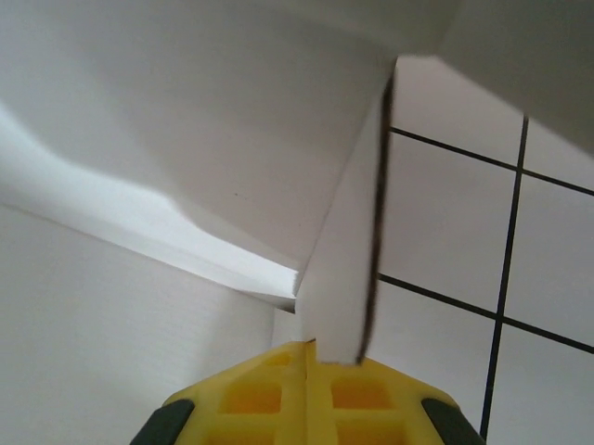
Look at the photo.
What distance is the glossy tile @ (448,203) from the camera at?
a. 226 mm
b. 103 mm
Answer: a.
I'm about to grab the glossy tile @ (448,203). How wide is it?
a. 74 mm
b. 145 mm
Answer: a.
